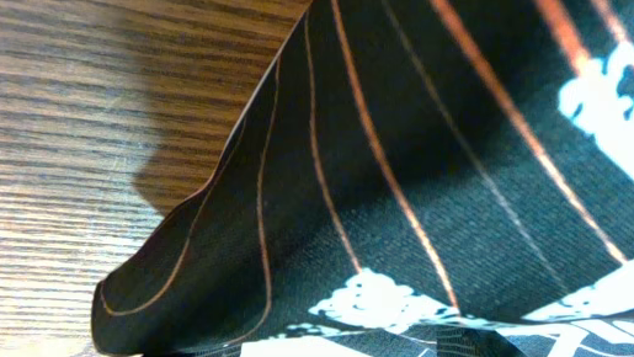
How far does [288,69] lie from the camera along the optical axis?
0.068 meters

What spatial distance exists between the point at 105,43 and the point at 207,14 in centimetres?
1.8

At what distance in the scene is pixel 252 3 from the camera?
2.53 inches

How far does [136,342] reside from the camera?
2.94 inches

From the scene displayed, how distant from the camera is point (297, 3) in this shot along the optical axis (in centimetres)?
6.5

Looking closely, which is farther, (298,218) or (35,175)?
(35,175)

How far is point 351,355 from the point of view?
0.128 metres

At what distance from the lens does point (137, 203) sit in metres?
0.088

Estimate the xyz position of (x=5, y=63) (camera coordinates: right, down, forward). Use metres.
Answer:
(-0.051, -0.019, 0.069)

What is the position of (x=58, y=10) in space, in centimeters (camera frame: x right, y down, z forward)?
(-4.0, -2.6, 6.4)

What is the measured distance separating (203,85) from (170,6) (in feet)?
0.045

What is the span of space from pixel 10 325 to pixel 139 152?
0.235 feet

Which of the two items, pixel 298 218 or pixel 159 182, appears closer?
pixel 298 218

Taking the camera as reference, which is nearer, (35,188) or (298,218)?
(298,218)

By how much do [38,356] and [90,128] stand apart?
0.084 meters

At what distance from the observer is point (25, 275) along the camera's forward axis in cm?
10.0

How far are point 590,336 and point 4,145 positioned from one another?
0.170 meters

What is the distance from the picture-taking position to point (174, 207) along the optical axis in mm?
89

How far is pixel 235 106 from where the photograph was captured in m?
0.075

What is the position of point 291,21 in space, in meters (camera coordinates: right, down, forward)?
(-0.004, -0.026, 0.066)
